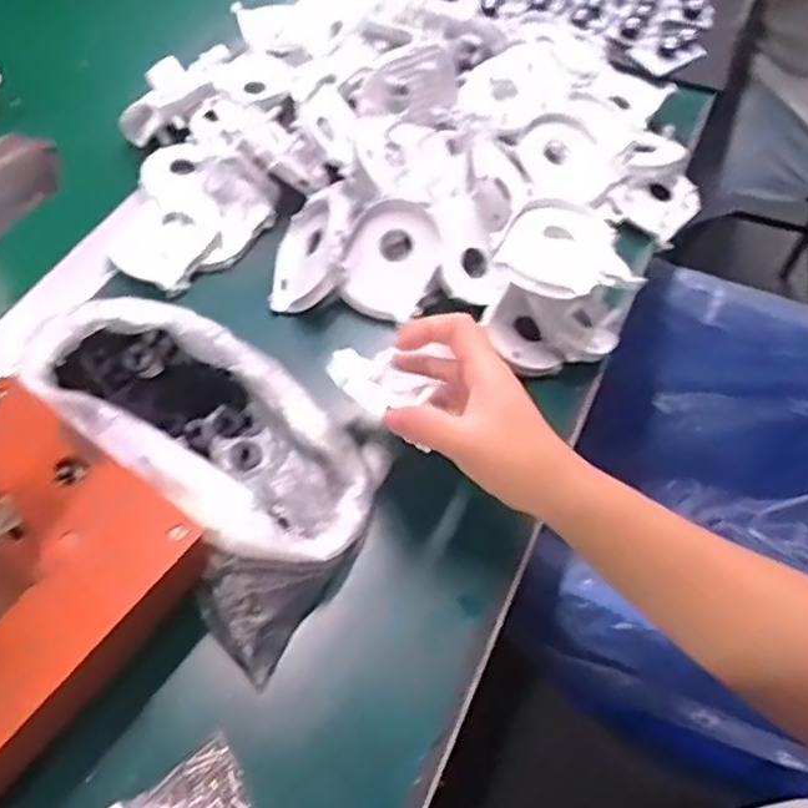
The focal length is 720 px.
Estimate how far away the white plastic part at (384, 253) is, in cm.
52.3
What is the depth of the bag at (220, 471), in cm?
43.5
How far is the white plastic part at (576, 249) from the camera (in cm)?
48.1
